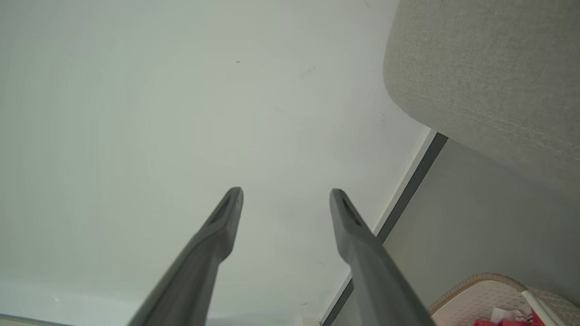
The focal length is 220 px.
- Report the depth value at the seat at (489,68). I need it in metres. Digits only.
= 0.178
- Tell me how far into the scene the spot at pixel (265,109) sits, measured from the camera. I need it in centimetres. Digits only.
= 55.6
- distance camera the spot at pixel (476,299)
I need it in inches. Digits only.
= 14.3
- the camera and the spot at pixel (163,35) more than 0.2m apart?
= Yes.
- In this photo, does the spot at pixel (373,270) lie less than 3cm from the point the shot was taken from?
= No.
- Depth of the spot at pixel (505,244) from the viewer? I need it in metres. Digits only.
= 0.426
